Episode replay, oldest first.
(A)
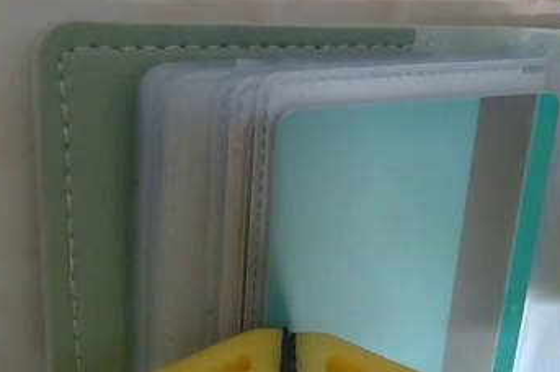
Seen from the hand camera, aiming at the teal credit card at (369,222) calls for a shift up.
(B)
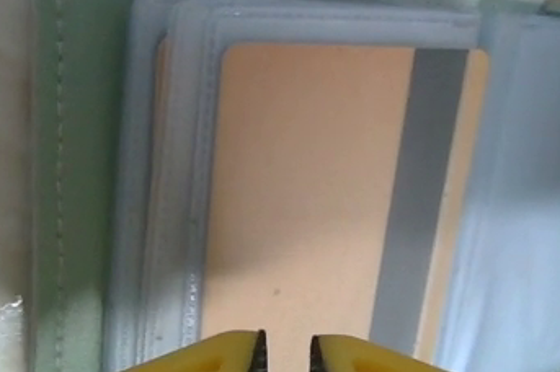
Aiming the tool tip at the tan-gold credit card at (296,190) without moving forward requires 0.001m right and 0.013m up.
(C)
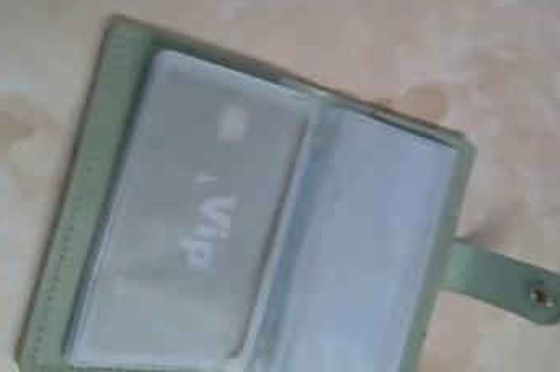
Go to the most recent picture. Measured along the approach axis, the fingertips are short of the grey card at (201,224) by 0.097m.
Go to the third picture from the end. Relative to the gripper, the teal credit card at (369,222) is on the right.
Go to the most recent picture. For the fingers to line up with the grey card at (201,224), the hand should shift 0.027m left.
